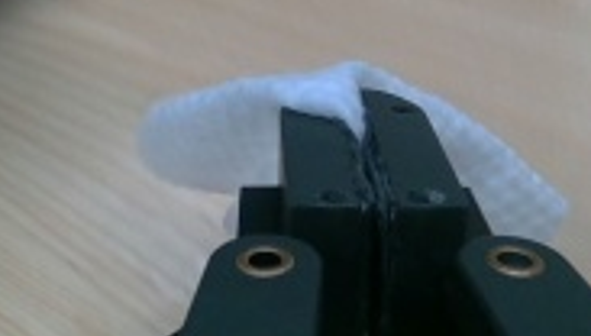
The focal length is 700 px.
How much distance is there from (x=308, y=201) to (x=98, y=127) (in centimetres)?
17.2

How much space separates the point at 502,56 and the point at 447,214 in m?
0.177

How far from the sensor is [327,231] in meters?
0.079

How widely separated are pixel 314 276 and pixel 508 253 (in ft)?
0.067

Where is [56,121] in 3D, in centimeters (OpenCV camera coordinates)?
(-8.2, -1.6, 23.9)

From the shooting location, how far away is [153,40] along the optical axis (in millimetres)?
259

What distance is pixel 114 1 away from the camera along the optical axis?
0.899 feet

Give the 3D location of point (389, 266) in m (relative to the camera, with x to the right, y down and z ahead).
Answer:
(0.010, 0.011, 0.079)

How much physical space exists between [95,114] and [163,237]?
5.8 centimetres

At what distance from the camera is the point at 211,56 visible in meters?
0.252

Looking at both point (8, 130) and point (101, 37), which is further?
point (101, 37)

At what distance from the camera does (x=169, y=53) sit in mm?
254

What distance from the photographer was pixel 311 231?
80 millimetres

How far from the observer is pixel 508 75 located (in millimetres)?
234

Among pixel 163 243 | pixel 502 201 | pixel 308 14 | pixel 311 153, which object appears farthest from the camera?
pixel 308 14

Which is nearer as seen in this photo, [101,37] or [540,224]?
[540,224]

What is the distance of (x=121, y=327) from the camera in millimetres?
194

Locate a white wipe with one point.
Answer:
(211,137)
